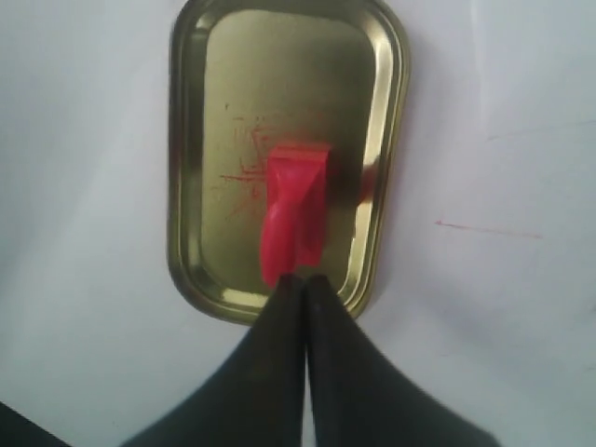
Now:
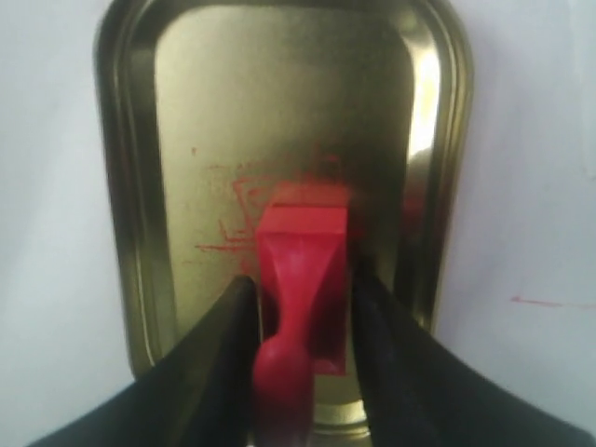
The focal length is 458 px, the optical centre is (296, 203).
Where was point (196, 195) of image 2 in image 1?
[225, 137]
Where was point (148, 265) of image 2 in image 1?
[185, 188]
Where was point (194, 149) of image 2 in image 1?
[227, 105]
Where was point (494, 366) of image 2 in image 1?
[421, 272]
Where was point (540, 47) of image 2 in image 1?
[456, 52]
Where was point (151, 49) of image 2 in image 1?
[206, 34]
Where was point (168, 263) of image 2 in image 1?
[200, 186]
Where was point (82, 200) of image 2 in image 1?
[143, 138]
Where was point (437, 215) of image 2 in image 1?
[387, 160]
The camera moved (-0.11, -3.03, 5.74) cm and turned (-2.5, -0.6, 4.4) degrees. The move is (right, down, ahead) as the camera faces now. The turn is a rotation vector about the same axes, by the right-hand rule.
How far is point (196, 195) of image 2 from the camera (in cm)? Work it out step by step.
In image 1: (225, 137)
Lens distortion: small
Corrected for the turn = (225, 137) rotated by (2.5, 0.6, -4.4) degrees = (224, 122)
Shift in y = 122 − 195 = -73 px
Pixels from centre = 122 − 203 = -81 px
Depth = (focal length × move down − pixels from centre × move ahead) ÷ shift = (458 × (-3.03) − (-81) × 5.74) ÷ (-73) = (-1387.74 − (-464.94)) ÷ (-73) = -922.8 ÷ (-73) = 12.6 cm
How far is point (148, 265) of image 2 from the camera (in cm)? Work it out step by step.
In image 1: (185, 188)
Lens distortion: small
Corrected for the turn = (185, 188) rotated by (2.5, 0.6, -4.4) degrees = (188, 176)
Shift in y = 176 − 265 = -89 px
Pixels from centre = 176 − 203 = -27 px
Depth = (focal length × move down − pixels from centre × move ahead) ÷ shift = (458 × (-3.03) − (-27) × 5.74) ÷ (-89) = (-1387.74 − (-154.98)) ÷ (-89) = -1232.76 ÷ (-89) = 13.9 cm
